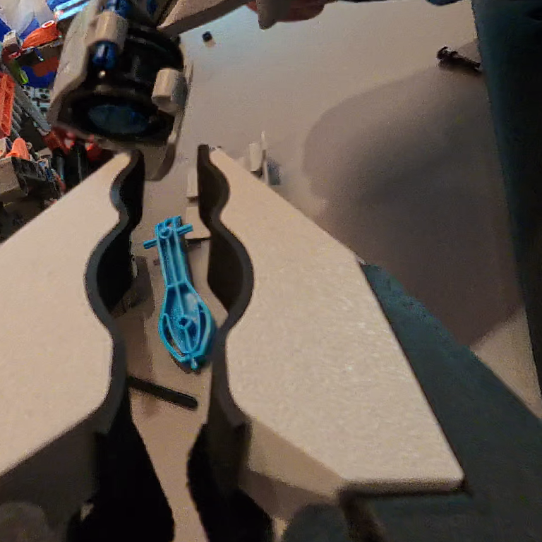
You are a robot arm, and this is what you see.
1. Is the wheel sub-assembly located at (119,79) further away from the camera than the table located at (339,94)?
No
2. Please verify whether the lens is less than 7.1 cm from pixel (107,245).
No
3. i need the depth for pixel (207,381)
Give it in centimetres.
25.5 cm
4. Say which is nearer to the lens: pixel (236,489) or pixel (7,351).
Pixel (7,351)
